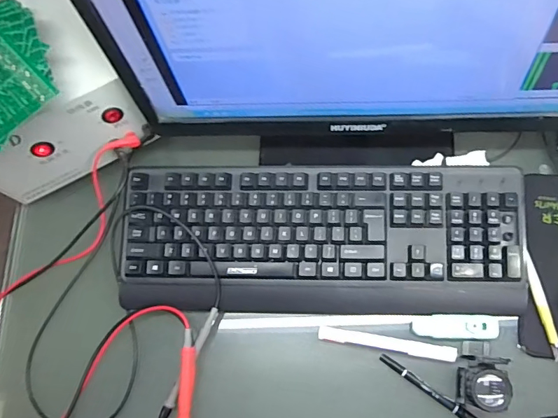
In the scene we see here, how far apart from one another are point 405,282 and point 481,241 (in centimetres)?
9.0

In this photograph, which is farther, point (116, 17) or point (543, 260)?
point (543, 260)

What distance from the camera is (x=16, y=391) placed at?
0.483 m

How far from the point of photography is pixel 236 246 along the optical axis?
0.472 metres

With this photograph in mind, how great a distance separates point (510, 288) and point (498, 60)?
219 millimetres

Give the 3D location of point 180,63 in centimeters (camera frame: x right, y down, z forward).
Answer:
(-8.4, -12.5, 41.3)

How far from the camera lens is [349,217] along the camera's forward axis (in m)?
0.459

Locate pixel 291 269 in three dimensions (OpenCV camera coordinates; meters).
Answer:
(0.014, 0.065, 0.457)

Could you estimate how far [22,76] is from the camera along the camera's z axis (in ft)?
1.356

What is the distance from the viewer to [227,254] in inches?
18.52

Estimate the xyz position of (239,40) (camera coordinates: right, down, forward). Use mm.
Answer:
(-30, -138, 388)

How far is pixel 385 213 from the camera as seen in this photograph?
0.455 meters

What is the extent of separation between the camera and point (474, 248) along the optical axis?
433 mm

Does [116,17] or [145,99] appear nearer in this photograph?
[116,17]

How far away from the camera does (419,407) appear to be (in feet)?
1.369

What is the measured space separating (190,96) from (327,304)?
251 mm

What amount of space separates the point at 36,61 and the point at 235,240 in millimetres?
235

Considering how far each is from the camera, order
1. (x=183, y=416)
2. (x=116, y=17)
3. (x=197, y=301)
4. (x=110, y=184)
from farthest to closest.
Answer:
(x=110, y=184) → (x=197, y=301) → (x=183, y=416) → (x=116, y=17)

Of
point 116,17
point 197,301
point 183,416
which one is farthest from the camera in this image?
point 197,301

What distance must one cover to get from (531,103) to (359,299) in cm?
25.3

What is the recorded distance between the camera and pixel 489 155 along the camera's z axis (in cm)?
50.2

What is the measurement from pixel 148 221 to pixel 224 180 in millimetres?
94

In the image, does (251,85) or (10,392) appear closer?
(251,85)
